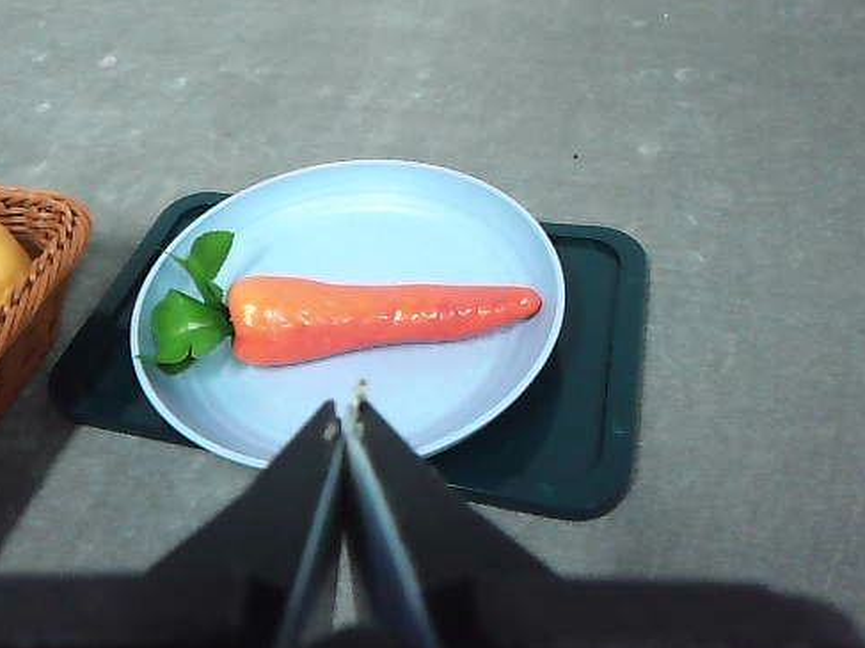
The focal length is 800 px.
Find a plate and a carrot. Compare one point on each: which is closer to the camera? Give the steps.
Plate: at (356, 221), depth ≈ 43.2 cm
Carrot: at (277, 318), depth ≈ 34.7 cm
Depths: 34.7 < 43.2
Closer to the camera: carrot
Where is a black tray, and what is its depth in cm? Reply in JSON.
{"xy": [553, 457], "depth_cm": 32.1}
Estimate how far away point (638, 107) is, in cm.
49.7
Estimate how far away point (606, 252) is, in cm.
40.3
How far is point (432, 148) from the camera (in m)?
0.50
